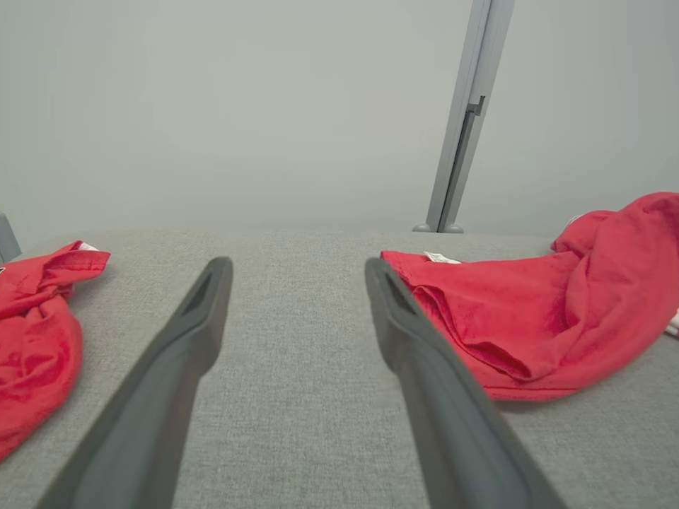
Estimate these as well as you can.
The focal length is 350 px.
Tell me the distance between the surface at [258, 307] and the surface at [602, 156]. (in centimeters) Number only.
76.7
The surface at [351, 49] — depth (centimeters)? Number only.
59.6
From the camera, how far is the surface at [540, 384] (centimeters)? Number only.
22.4
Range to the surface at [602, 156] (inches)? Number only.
28.2
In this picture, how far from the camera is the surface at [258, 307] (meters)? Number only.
0.298
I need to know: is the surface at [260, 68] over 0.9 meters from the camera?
no
